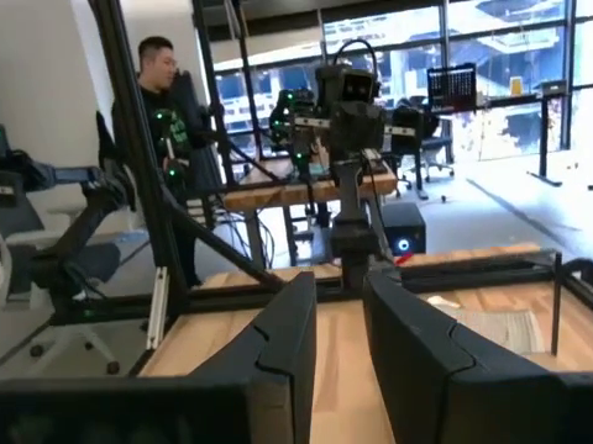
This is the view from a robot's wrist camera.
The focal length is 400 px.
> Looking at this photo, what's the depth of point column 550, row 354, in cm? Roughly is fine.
53
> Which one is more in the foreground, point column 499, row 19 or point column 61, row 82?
point column 61, row 82
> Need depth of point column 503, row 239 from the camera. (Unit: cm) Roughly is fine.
308
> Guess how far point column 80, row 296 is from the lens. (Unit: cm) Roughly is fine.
87
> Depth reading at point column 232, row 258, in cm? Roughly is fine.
77
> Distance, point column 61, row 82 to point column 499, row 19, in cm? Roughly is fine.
448
